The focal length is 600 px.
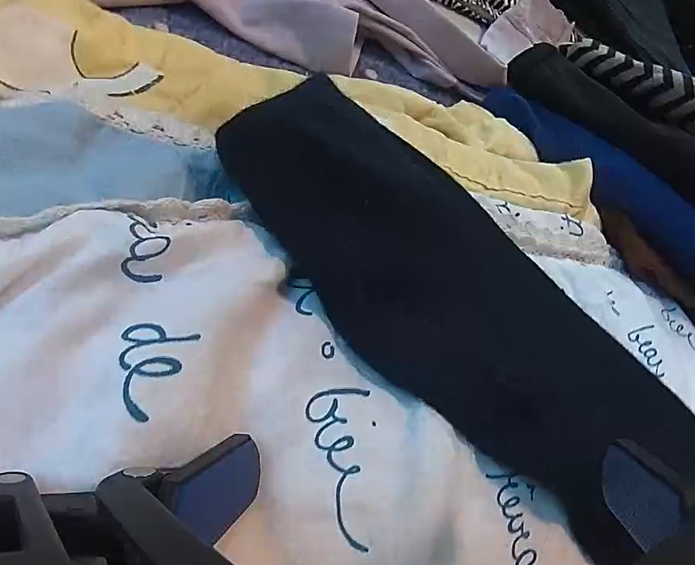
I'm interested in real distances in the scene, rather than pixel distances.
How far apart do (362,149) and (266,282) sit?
0.236 ft

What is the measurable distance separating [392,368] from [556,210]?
187mm

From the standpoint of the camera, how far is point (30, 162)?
15.1 centimetres

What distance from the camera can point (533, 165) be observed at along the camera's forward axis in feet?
1.108

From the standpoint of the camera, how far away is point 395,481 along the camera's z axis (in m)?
0.170

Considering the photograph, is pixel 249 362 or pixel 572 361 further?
pixel 572 361

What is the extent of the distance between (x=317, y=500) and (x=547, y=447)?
0.301 ft

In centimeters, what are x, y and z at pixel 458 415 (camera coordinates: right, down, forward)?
(3.7, 4.5, 19.4)

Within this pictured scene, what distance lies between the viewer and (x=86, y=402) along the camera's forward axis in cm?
11.9

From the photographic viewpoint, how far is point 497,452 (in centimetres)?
19.5

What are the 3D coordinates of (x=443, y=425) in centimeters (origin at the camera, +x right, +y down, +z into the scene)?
(3.1, 4.7, 19.1)

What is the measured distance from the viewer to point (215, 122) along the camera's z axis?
206 mm

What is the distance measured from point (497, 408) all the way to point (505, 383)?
1.1 centimetres

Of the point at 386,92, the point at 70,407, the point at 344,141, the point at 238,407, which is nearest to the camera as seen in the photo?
the point at 70,407

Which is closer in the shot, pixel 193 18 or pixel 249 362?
pixel 249 362

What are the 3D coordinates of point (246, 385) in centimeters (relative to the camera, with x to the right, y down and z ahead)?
(-2.7, 2.7, 15.3)

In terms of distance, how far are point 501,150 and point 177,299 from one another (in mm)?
257

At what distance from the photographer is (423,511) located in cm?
16.9

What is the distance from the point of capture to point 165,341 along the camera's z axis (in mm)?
137

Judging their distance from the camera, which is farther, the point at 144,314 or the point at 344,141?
the point at 344,141

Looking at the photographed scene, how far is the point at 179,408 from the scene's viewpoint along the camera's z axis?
13.2cm

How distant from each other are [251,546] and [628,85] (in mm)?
426

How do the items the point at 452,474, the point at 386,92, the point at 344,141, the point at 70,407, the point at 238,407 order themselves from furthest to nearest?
the point at 386,92, the point at 344,141, the point at 452,474, the point at 238,407, the point at 70,407
